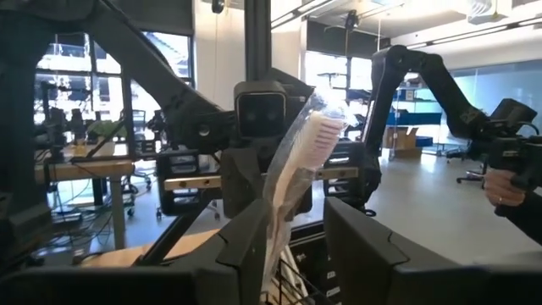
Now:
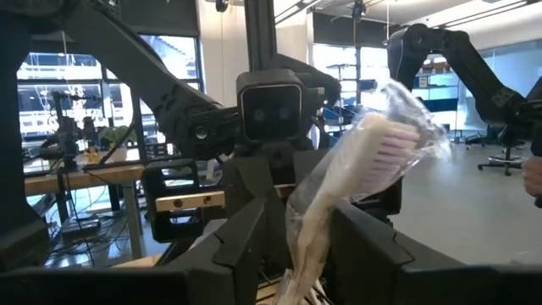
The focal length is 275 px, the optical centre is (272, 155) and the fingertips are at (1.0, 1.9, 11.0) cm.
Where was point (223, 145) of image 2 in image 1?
[222, 141]
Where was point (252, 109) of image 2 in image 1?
[246, 112]
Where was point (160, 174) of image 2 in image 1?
[169, 161]
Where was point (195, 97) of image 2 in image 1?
[201, 100]
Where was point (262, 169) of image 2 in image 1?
[252, 157]
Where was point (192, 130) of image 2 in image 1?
[196, 127]
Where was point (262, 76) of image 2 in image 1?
[255, 85]
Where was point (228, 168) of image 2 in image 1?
[224, 157]
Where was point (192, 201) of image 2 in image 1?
[194, 183]
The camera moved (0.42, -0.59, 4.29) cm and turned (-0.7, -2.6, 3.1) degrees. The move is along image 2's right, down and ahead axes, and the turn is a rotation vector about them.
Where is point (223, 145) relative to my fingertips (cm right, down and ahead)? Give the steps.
In image 1: (222, 141)
Lens distortion: small
Corrected for the turn = (222, 141) rotated by (0.7, 2.6, -3.1) degrees = (234, 140)
Disparity in x = 234 - 223 = 11 px
Pixels from centre = 234 - 272 = -38 px
Depth = (focal length · move right - pixels from centre · move ahead) / disparity = (275 · 0.42 - (-38) · 4.29) / 11 = (115.5 - (-163.02)) / 11 = 278.52 / 11 = 25.3 cm
Right of the camera = (x - centre x) · depth / focal length = (223 - 272) · 25.3 / 275 = -4.5 cm
Down from the camera = (y - centre y) · depth / focal length = (145 - 155) · 25.3 / 275 = -0.9 cm
From the fingertips = (right, down, depth) - fingertips = (-4.5, -0.9, 25.3) - (1.0, 1.9, 11.0) = (-5.5, -2.8, 14.3) cm
If I closed now, would that point be between the fingertips? no
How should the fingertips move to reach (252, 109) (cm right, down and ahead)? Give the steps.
In image 1: (246, 112)
Lens distortion: small
Corrected for the turn = (246, 112) rotated by (0.7, 2.6, -3.1) degrees = (256, 110)
Disparity in x = 256 - 252 = 4 px, too small to triangulate
Depth ≈ 19.6 cm
Right of the camera = (x - centre x) · depth / focal length = (252 - 272) · 19.6 / 275 = -1.4 cm
Down from the camera = (y - centre y) · depth / focal length = (109 - 155) · 19.6 / 275 = -3.3 cm
From the fingertips = (right, down, depth) - fingertips = (-1.4, -3.3, 19.6) - (1.0, 1.9, 11.0) = (-2.4, -5.2, 8.6) cm
If I closed now, would that point be between the fingertips? no
